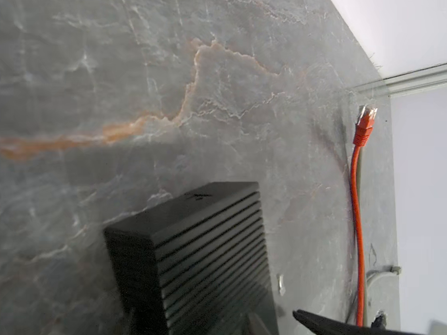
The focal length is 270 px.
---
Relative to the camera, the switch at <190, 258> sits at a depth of 9 cm.
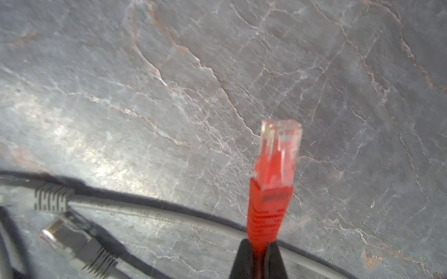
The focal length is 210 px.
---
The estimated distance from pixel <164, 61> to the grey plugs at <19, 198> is 10 cm.
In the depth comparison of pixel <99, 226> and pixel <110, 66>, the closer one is pixel <110, 66>.
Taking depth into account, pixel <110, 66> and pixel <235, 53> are 7 cm apart.
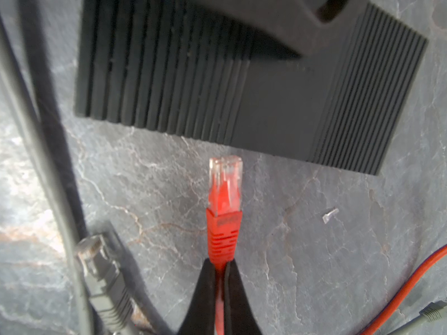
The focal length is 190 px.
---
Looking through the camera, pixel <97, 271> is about 8 cm away.
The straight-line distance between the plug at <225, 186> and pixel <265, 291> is 11 cm.
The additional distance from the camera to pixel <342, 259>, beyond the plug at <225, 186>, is 9 cm.
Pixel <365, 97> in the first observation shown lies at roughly 45 cm from the camera.
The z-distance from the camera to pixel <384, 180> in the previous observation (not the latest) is 14 cm.
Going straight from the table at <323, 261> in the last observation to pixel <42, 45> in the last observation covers 20 cm.
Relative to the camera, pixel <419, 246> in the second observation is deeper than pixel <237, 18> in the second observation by 4 cm.
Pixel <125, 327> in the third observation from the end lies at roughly 8 cm from the camera.
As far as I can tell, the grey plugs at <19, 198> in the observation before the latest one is 13 cm from the camera.
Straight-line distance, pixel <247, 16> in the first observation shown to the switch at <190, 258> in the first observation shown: 16 cm.
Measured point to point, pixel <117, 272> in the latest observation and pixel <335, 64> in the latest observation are 13 cm apart.
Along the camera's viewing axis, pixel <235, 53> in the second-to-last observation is 12 cm out.
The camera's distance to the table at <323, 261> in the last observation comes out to 16 cm.
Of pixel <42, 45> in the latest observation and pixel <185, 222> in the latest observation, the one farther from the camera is pixel <185, 222> in the latest observation.
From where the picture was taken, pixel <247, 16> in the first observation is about 19 cm away.
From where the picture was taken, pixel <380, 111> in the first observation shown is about 53 cm away.
